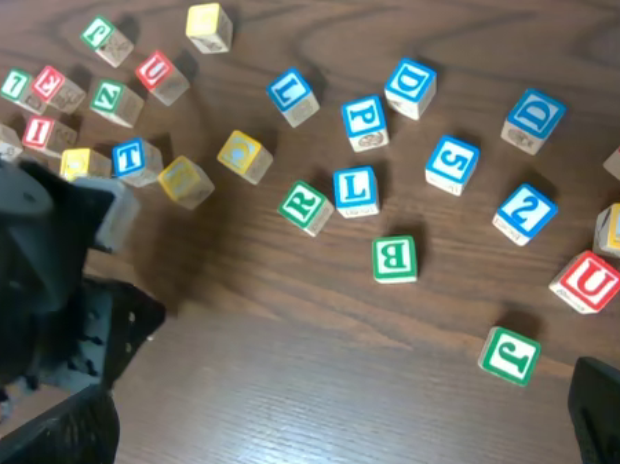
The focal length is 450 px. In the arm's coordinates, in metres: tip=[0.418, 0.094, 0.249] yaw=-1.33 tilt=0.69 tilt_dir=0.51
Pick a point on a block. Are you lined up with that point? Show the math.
Block: at (535, 116)
Going straight down, the gripper lands at: (403, 369)
Gap right in the image ~ 0.101 m
Gap up in the image ~ 0.177 m
Image right, in the arm's axes = (cos(yaw), sin(yaw)) = (cos(-1.33), sin(-1.33)) = (0.238, -0.971)
Image up, in the arm's axes = (-sin(yaw), cos(yaw)) = (0.971, 0.238)
Move = gap right * image right + gap up * image up = 0.101 * (0.238, -0.971) + 0.177 * (0.971, 0.238) = (0.196, -0.056) m
Target = tip + move = (0.418, 0.094) + (0.196, -0.056) = (0.614, 0.038) m
Distance to move = sqrt(0.196**2 + (-0.056)**2) = 0.204 m
Lined up (within 0.02 m)? 0.204 >= 0.02, so no
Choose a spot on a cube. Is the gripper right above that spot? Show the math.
Cube: at (527, 212)
Going straight down, the gripper lands at: (403, 369)
Gap right in the image ~ 0.090 m
Gap up in the image ~ 0.107 m
Image right, in the arm's axes = (cos(yaw), sin(yaw)) = (cos(-1.33), sin(-1.33)) = (0.238, -0.971)
Image up, in the arm's axes = (-sin(yaw), cos(yaw)) = (0.971, 0.238)
Move = gap right * image right + gap up * image up = 0.090 * (0.238, -0.971) + 0.107 * (0.971, 0.238) = (0.125, -0.062) m
Target = tip + move = (0.418, 0.094) + (0.125, -0.062) = (0.543, 0.032) m
Distance to move = sqrt(0.125**2 + (-0.062)**2) = 0.140 m
Lined up (within 0.02 m)? 0.140 >= 0.02, so no
